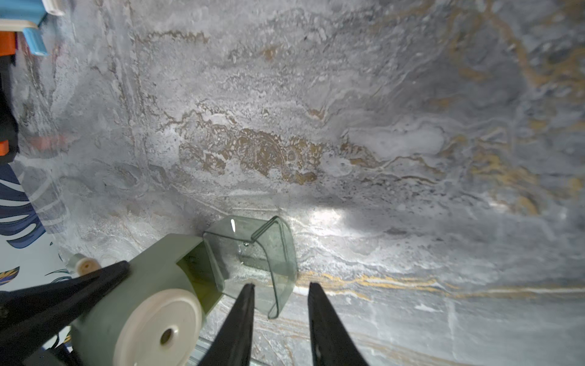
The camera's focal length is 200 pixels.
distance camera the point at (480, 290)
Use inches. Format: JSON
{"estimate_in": 3.8}
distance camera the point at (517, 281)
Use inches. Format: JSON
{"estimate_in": 3.5}
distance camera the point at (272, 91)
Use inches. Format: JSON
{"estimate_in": 4.5}
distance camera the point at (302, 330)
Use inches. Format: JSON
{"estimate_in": 6.5}
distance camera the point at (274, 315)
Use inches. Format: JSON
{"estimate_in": 6.6}
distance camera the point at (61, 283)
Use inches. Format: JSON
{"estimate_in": 5.7}
